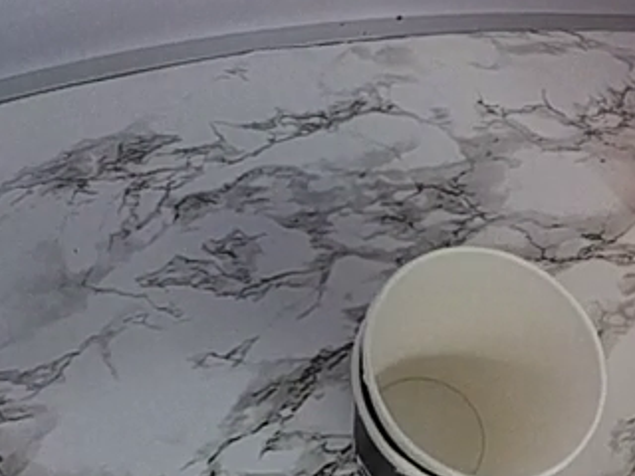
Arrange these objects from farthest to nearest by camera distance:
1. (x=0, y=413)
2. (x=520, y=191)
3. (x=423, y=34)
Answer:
(x=423, y=34) → (x=520, y=191) → (x=0, y=413)

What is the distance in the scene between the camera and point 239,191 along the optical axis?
39.7cm

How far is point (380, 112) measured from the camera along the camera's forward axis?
0.44m

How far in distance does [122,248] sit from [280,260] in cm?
9.1

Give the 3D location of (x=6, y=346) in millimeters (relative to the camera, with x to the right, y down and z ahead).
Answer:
(-170, 53, 337)

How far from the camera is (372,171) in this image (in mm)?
412

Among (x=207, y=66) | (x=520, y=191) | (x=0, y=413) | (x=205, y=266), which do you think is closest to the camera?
(x=0, y=413)

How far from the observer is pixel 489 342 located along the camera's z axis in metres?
0.27

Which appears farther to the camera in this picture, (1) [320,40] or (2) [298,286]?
(1) [320,40]

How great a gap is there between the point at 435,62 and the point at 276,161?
146mm

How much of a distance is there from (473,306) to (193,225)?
0.18 m

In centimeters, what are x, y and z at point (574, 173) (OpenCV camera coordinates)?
(17.1, -4.6, 42.8)

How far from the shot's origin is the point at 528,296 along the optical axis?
24.3 cm

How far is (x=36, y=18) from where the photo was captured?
423 millimetres

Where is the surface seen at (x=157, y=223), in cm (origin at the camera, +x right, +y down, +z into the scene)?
(-9.2, -1.0, 38.2)

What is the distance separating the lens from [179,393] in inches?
13.02

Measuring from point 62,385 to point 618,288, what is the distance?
0.33 metres

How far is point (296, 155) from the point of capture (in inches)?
16.30

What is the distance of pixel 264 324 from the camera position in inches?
13.94

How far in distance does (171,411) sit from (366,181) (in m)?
0.18

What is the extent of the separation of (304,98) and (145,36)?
0.13m

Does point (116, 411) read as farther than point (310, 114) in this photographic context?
No

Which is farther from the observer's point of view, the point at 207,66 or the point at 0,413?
the point at 207,66
